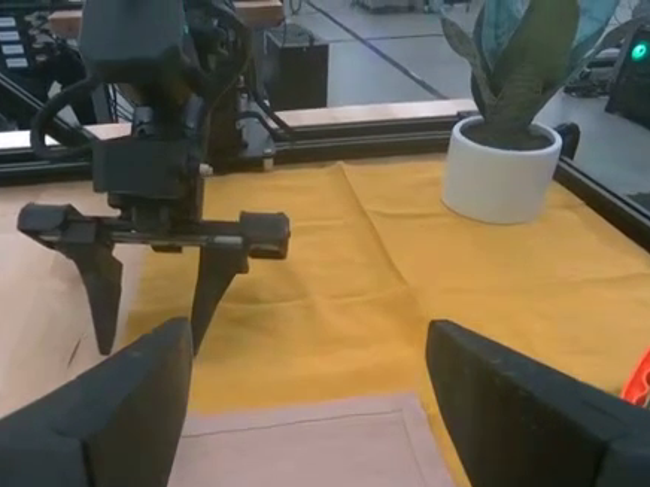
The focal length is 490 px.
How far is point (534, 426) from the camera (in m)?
0.069
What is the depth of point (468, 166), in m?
0.452
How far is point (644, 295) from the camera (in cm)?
37.0
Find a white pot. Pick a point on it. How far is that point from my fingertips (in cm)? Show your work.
Where the fingertips would meet: pixel (316, 348), depth ≈ 10.9 cm
White pot: pixel (498, 179), depth ≈ 43.9 cm
Ahead = object depth − fingertip depth = 43.9 − 10.9 = 33.0 cm
Right of the fingertips ≈ 19.8 cm
Down from the fingertips ≈ -9.7 cm
Distance = √(ahead² + right² + down²) = √(33.0² + 19.8² + (-9.7)²) = 39.7 cm
